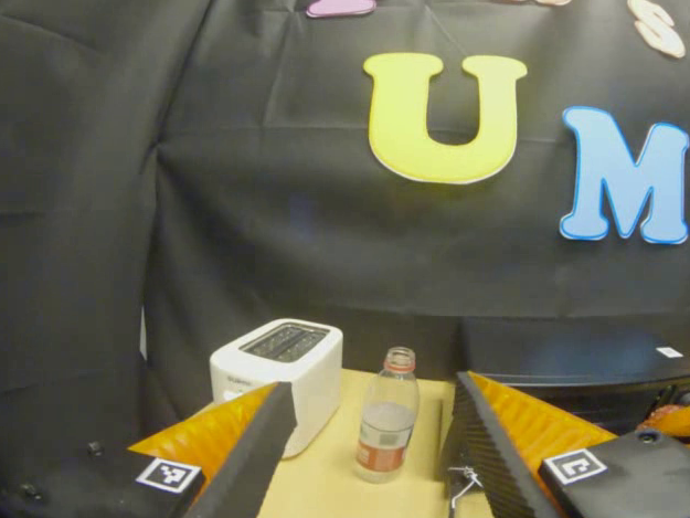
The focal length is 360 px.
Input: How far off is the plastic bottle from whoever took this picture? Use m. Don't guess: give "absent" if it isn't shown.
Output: 0.357
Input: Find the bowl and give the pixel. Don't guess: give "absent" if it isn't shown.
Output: absent
